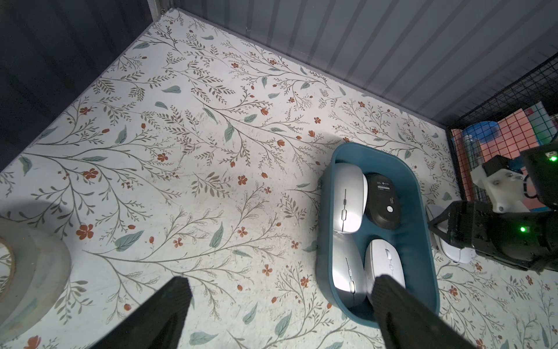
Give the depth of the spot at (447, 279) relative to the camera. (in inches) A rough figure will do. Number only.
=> 14
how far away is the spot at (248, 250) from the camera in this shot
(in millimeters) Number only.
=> 285
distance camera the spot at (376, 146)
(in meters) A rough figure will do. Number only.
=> 0.44
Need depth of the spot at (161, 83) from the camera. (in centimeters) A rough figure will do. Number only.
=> 36
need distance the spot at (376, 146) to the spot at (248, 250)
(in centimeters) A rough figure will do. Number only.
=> 35
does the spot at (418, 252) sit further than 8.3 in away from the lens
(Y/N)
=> Y
